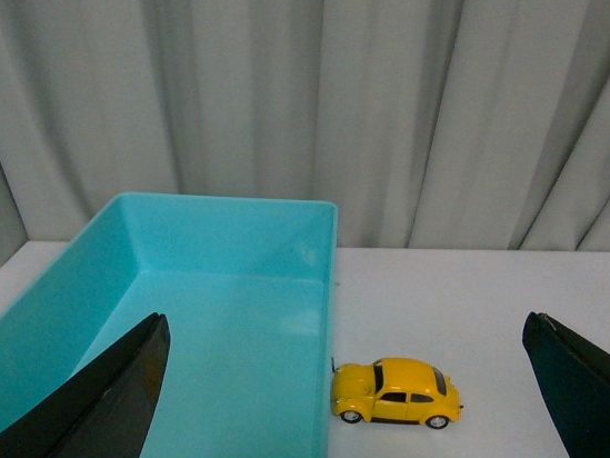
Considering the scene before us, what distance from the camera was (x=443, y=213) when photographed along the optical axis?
54.7cm

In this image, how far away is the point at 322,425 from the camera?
0.832ft

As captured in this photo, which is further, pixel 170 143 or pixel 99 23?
pixel 170 143

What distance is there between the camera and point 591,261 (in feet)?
1.88

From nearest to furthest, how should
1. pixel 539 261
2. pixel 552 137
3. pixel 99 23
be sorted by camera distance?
1. pixel 99 23
2. pixel 552 137
3. pixel 539 261

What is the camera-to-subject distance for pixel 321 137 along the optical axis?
484 mm

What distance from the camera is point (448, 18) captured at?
0.42 metres

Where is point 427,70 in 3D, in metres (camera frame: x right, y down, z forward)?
(0.124, -0.161, 0.447)

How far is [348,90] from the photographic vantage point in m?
0.45

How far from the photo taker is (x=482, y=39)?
411 mm

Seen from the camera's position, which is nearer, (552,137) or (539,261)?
(552,137)

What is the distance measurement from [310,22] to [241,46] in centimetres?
7.1

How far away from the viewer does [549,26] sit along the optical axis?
1.329ft

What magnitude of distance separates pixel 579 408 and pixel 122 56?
0.47 m

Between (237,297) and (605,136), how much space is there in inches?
17.10

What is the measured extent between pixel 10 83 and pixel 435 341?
1.669ft

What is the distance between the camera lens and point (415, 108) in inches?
18.45

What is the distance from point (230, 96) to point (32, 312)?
0.885ft

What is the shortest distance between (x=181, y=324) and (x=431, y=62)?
36.7 cm

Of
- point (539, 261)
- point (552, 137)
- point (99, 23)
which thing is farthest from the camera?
point (539, 261)

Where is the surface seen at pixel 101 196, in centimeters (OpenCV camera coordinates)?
(-25.3, -4.1, 54.7)

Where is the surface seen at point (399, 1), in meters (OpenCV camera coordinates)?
(0.087, -0.209, 0.404)

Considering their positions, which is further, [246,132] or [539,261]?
[539,261]
